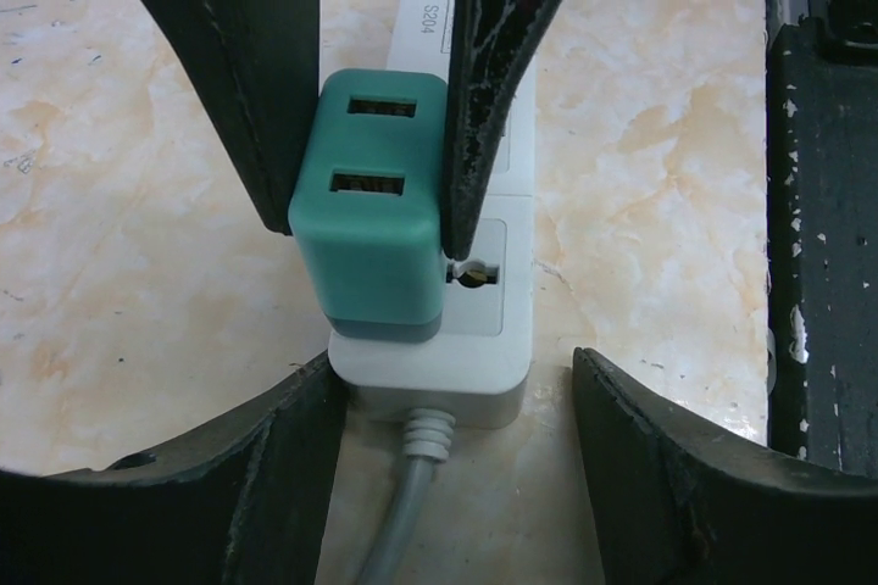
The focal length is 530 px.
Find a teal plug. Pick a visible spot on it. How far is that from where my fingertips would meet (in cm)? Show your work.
Where the fingertips would meet: pixel (458, 361), depth ≈ 14.9 cm
Teal plug: pixel (365, 200), depth ≈ 8.7 cm
Forward = object depth − fingertip depth = 8.7 − 14.9 = -6.2 cm
Right of the fingertips ≈ -1.5 cm
Down from the fingertips ≈ -3.5 cm
Distance = √(forward² + right² + down²) = √((-6.2)² + (-1.5)² + (-3.5)²) = 7.3 cm
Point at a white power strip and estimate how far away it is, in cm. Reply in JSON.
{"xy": [459, 374], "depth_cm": 12.0}
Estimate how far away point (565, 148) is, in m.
0.19
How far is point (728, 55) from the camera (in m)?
0.21
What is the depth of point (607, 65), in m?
0.21
